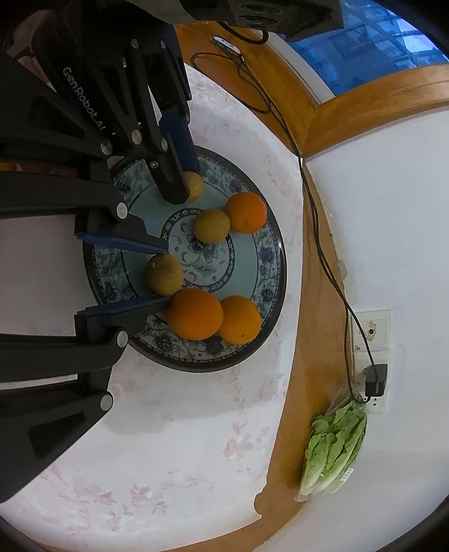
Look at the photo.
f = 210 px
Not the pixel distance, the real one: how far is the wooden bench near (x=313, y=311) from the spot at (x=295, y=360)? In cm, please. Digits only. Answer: 8.1
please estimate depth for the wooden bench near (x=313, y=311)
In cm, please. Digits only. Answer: 27.9
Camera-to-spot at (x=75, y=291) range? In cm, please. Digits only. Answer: 10.6
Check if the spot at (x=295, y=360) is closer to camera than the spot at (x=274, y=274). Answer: no
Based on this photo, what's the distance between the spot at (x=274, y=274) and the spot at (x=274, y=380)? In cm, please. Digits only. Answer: 11.2
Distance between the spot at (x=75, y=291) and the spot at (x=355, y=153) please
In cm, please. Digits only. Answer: 45.9
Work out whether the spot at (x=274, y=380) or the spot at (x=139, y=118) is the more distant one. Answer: spot at (x=274, y=380)
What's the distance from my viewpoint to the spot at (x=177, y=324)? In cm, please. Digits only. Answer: 12.0
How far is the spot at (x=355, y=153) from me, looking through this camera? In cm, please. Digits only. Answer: 28.9
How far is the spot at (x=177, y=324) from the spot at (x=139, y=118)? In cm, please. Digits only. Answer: 11.1
